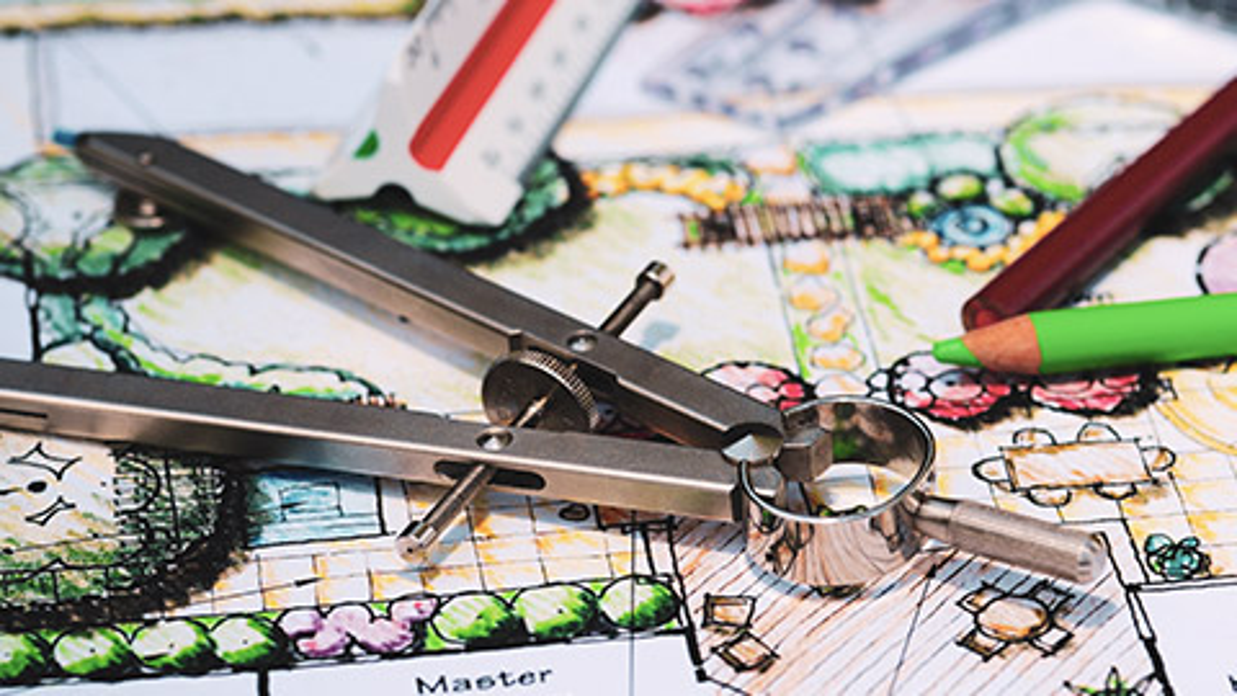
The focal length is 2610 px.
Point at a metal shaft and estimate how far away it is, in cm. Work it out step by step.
Pixel: (421, 284)
Endpoints: (81, 140), (776, 429)
Size in pixels = sqrt((776 - 81)**2 + (429 - 140)**2) = 753 px
Physical size ~ 9.0 cm
Depth = focal length * physical size / size in pixels = 2610 * 9.0 / 753 = 31.2 cm
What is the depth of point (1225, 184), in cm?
34.4
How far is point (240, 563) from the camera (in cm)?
29.0
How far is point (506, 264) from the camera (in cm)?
33.6
